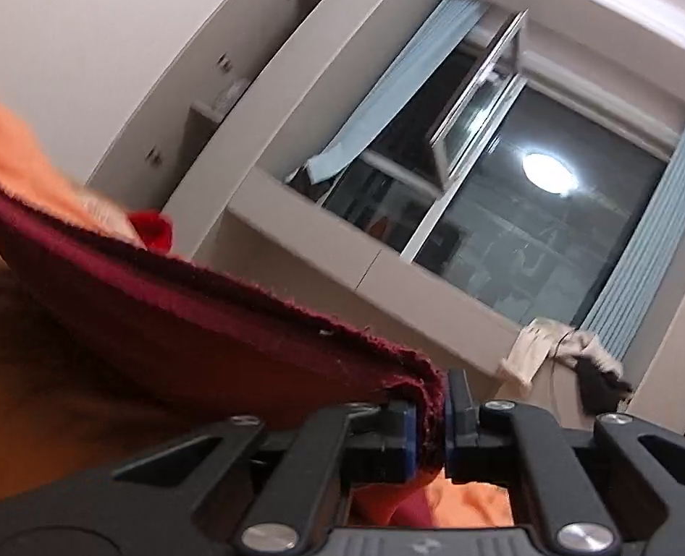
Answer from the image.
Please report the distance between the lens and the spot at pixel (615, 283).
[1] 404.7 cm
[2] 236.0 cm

2

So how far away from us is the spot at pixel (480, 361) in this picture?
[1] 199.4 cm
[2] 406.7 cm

1

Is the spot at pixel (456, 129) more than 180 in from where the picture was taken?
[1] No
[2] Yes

1

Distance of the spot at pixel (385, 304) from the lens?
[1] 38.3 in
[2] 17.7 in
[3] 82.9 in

3

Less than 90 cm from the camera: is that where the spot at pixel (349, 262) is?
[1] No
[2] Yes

1

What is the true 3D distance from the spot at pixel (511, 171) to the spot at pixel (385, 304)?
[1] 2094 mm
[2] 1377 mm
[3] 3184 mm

2

